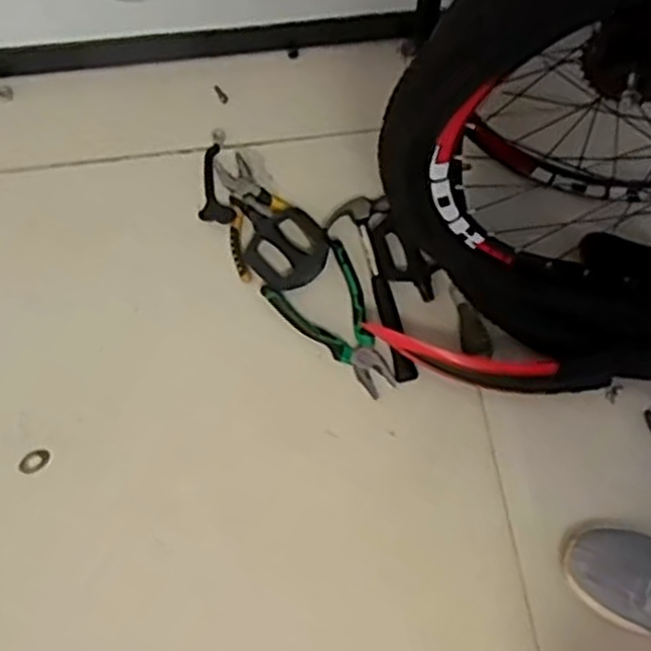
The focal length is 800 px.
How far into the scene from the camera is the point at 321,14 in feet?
3.196

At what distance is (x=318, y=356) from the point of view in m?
0.946

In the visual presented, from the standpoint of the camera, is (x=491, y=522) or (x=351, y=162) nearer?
(x=491, y=522)

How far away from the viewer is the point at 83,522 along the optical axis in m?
0.889

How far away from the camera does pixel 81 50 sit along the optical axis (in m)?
0.965

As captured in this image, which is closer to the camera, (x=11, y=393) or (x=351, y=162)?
(x=11, y=393)

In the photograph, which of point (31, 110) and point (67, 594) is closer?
point (67, 594)

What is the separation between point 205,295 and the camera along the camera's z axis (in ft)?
3.102

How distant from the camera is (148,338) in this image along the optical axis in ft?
3.050

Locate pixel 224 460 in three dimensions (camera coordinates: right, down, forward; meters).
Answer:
(-0.117, 0.156, 0.929)

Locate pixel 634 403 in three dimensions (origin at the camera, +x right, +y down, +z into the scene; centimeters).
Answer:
(37.9, 9.6, 97.2)

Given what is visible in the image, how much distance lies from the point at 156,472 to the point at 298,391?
0.611 ft

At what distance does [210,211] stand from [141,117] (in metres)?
0.157

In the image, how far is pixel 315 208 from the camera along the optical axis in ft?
3.342

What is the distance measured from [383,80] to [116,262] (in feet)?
1.387

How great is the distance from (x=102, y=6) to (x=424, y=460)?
63.4cm

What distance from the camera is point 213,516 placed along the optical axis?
36.25 inches

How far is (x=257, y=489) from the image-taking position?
3.061ft

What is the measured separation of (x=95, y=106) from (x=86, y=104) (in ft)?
0.035

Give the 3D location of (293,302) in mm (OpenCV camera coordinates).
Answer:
(-38, -28, 950)

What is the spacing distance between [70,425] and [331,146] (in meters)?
0.465
